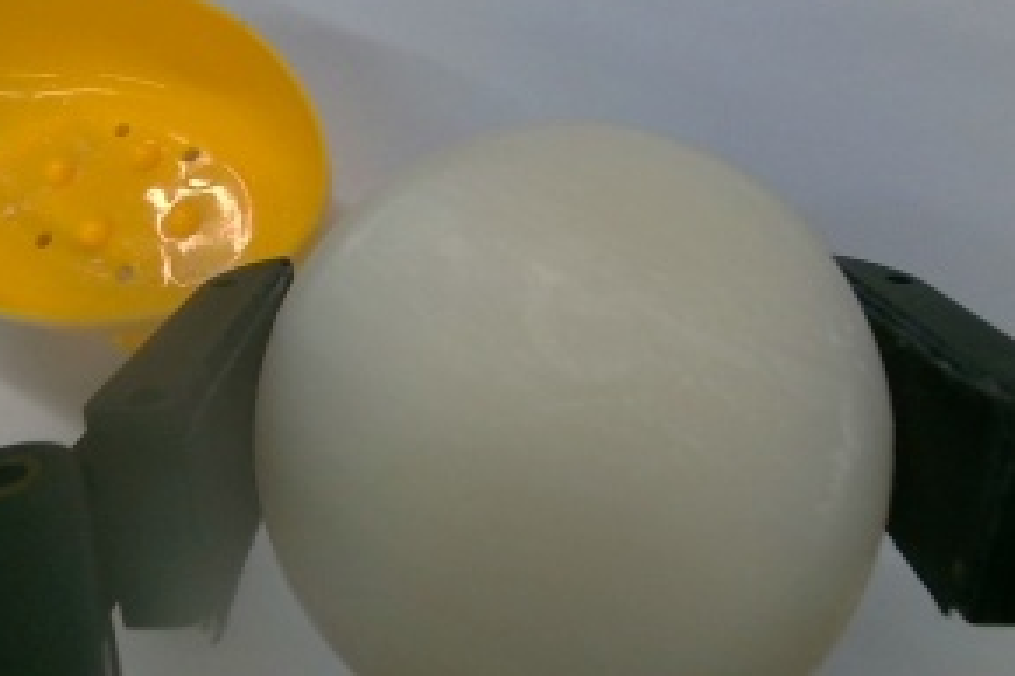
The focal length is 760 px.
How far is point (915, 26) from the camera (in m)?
0.201
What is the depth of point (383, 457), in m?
0.071
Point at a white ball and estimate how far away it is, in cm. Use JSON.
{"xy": [575, 443], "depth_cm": 6.8}
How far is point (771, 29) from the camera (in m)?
0.205
